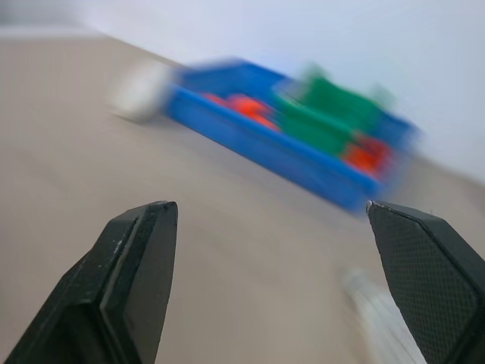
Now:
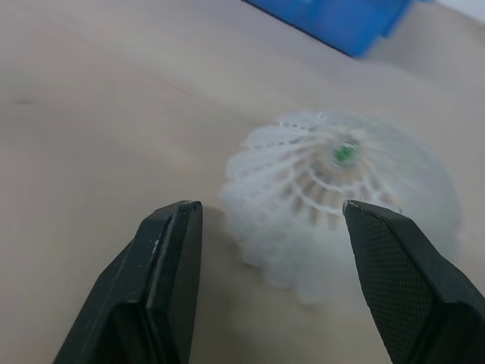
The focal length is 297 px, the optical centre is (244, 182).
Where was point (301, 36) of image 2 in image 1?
[319, 194]
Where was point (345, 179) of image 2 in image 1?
[322, 280]
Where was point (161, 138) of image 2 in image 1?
[232, 251]
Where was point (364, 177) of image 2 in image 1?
[332, 280]
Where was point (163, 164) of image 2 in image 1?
[232, 263]
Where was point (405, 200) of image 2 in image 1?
[356, 295]
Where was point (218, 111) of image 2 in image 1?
[261, 239]
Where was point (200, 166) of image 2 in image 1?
[248, 266]
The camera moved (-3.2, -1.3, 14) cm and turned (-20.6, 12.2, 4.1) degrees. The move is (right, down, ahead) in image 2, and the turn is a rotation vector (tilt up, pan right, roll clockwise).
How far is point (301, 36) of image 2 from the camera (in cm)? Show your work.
In image 1: (319, 194)
Lens distortion: small
Corrected for the turn = (319, 194) rotated by (20.6, -12.2, -4.1) degrees = (253, 82)
Shift in x = 253 − 301 = -48 px
Pixels from centre = 253 − 244 = 9 px
Depth = (focal length × move right − pixels from centre × move ahead) ÷ shift = (297 × (-3.2) − 9 × 14) ÷ (-48) = (-950.4 − 126) ÷ (-48) = -1076.4 ÷ (-48) = 22.4 cm
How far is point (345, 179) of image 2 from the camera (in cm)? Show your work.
In image 1: (322, 280)
Lens distortion: small
Corrected for the turn = (322, 280) rotated by (20.6, -12.2, -4.1) degrees = (257, 165)
Shift in x = 257 − 345 = -88 px
Pixels from centre = 257 − 244 = 13 px
Depth = (focal length × move right − pixels from centre × move ahead) ÷ shift = (297 × (-3.2) − 13 × 14) ÷ (-88) = (-950.4 − 182) ÷ (-88) = -1132.4 ÷ (-88) = 12.9 cm
